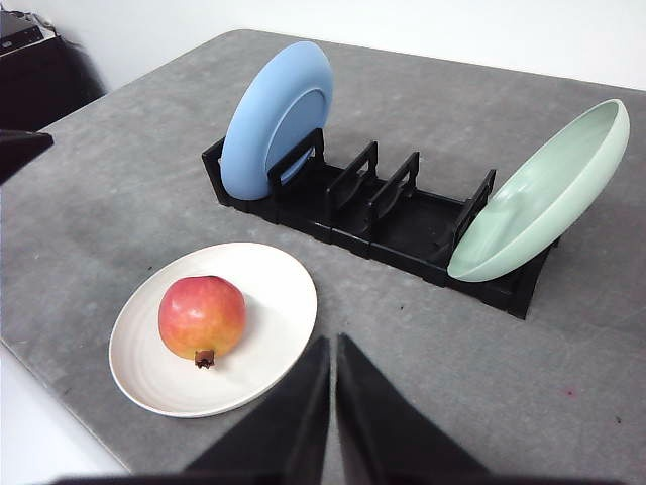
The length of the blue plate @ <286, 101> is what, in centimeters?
Roughly 18.2cm.
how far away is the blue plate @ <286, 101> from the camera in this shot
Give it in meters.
The camera is 0.472m from the blue plate @ <286, 101>.
